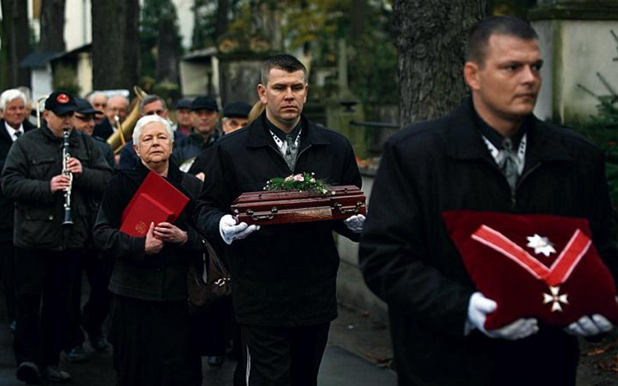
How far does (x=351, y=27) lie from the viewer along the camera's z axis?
175 ft

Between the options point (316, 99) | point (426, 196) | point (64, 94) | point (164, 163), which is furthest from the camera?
point (316, 99)

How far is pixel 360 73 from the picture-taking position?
135 feet

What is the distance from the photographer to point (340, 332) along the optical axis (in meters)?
17.1

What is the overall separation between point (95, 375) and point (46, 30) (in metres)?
39.8

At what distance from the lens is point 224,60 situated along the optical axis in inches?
1217

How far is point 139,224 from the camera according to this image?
37.1 ft

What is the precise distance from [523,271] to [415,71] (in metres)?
7.86

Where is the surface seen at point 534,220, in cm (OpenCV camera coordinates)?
(73, 9, 613)

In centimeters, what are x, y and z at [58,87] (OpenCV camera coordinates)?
(-750, -316, 5629)

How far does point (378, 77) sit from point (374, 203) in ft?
113

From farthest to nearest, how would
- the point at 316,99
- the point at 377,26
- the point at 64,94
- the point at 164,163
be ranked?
the point at 377,26 → the point at 316,99 → the point at 64,94 → the point at 164,163

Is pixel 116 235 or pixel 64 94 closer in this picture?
pixel 116 235

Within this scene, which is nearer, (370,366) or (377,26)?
(370,366)

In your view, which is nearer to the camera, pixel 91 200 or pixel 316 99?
pixel 91 200

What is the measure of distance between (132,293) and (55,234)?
2.78 m

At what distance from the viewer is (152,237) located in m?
11.1

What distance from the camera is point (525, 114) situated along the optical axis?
620 cm

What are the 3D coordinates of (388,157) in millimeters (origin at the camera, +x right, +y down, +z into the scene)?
(271, -121, 6440)

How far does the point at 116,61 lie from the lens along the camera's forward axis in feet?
93.4

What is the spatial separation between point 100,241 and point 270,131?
78.8 inches

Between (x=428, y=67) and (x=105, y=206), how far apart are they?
309 centimetres

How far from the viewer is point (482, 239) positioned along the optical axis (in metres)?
6.04
